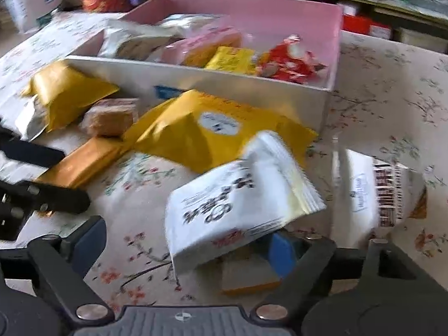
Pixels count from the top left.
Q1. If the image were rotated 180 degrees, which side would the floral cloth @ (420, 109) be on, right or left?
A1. Left.

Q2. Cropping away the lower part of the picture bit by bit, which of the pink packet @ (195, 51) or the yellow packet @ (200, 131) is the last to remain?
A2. The pink packet.

